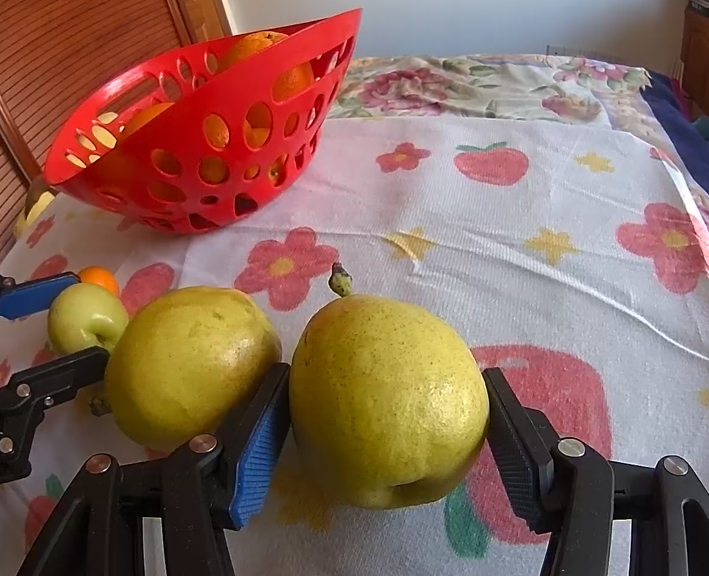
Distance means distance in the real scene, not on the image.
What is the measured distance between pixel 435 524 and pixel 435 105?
3.093 ft

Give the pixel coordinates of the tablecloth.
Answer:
(519, 248)

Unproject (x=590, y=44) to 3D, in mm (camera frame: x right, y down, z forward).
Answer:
(1169, -1234, 1327)

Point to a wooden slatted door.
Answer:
(29, 21)

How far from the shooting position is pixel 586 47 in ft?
4.433

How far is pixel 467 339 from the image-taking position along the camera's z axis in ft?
0.482

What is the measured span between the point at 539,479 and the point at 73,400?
0.757 feet

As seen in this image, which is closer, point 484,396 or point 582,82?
point 484,396

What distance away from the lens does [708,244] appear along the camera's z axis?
0.441 feet

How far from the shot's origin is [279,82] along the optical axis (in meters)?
0.152

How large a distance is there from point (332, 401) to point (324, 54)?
160 mm

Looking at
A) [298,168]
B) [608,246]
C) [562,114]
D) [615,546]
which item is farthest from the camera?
[562,114]

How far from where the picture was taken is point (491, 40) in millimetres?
1527

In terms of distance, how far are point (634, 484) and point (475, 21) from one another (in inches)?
80.49

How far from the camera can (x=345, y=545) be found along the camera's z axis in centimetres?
10.6

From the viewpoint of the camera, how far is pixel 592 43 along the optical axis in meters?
1.316

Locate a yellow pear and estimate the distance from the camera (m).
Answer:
(390, 401), 0.083 m

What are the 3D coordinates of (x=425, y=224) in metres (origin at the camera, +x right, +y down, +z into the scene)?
(0.037, -0.034, 0.194)

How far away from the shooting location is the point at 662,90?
726 millimetres

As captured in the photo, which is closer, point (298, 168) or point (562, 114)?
point (298, 168)
